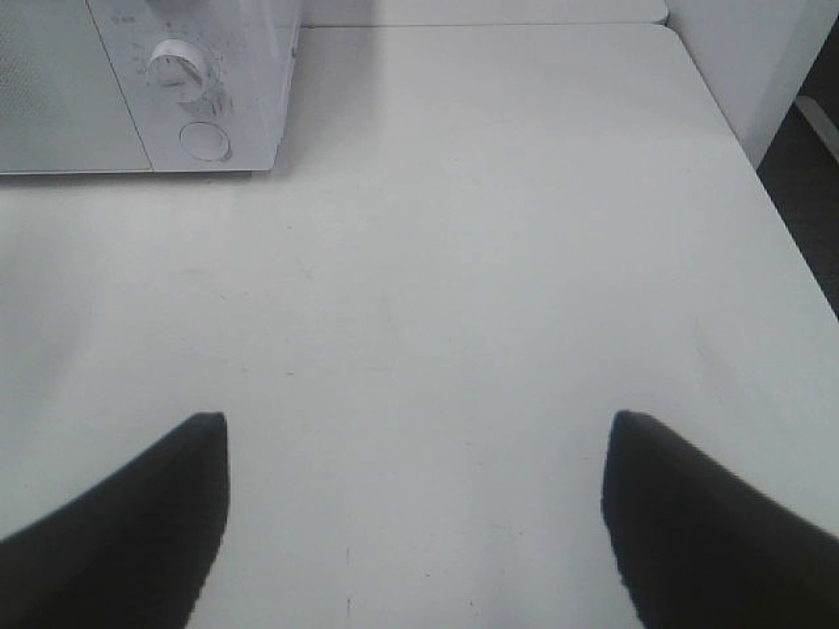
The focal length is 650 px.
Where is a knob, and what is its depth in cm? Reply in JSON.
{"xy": [178, 66], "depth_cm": 42.2}
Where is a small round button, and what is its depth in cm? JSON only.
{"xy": [205, 140], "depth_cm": 48.8}
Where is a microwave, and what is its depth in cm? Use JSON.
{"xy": [118, 85], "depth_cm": 45.1}
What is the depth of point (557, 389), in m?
0.41
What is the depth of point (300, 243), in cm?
48.6
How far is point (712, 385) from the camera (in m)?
0.41
